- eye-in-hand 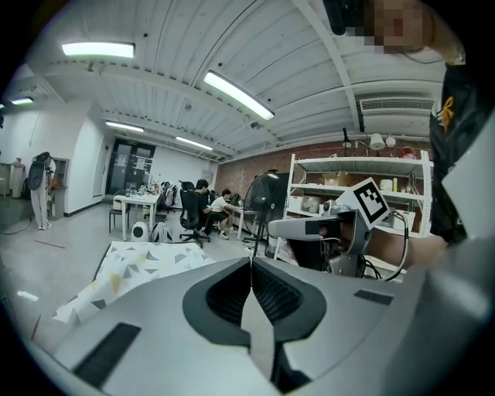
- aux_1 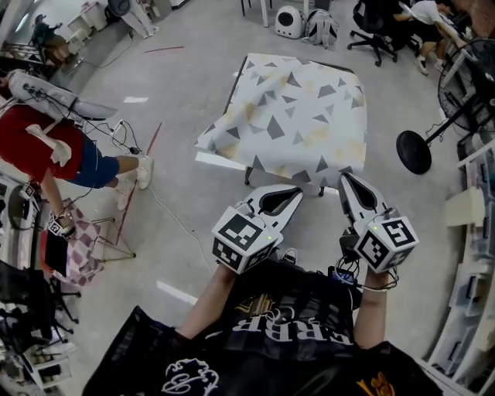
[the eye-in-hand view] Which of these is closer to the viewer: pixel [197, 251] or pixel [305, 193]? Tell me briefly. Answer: Pixel [197, 251] is closer to the camera.
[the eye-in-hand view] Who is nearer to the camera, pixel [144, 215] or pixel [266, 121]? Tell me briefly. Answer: Pixel [266, 121] is nearer the lens.
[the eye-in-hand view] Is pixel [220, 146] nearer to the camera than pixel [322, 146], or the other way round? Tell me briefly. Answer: The closer one is pixel [322, 146].
